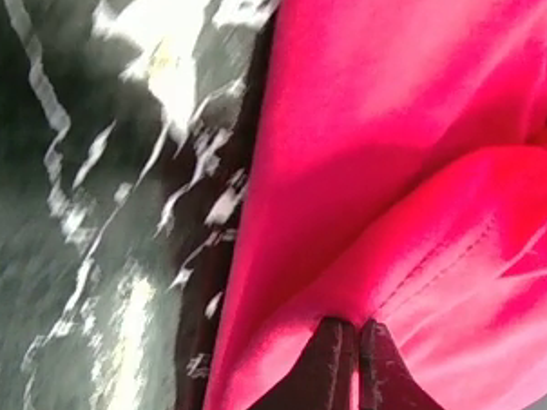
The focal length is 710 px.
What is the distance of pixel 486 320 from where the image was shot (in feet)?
0.697

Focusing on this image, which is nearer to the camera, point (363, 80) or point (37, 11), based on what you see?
point (37, 11)

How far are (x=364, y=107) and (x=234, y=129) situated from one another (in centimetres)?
2.9

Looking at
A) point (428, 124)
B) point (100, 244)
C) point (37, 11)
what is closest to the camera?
point (37, 11)

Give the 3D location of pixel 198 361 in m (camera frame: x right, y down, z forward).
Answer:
(-0.019, 0.041, 0.189)

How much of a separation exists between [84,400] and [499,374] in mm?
137

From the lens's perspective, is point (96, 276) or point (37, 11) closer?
point (37, 11)

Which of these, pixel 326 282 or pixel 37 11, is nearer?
pixel 37 11

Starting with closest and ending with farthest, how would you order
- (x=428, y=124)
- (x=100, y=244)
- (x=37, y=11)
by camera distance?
(x=37, y=11) < (x=100, y=244) < (x=428, y=124)

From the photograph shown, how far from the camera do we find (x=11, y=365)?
0.153m

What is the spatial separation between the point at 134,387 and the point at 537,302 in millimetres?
128

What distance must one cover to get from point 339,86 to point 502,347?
0.118 m

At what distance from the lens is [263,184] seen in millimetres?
154

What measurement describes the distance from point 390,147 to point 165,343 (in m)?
0.073

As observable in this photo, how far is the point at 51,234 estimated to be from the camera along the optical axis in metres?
0.140

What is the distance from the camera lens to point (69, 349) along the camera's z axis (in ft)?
0.524

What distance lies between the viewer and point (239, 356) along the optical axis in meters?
0.174

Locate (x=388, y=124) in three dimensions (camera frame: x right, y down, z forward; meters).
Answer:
(0.027, -0.018, 0.162)

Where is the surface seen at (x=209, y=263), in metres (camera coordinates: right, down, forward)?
(-0.015, 0.014, 0.169)

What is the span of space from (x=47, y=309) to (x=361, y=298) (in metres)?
0.065

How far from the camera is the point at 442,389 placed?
224 millimetres

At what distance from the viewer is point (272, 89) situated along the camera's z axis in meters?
0.144

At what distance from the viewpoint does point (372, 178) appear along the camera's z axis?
16.7cm
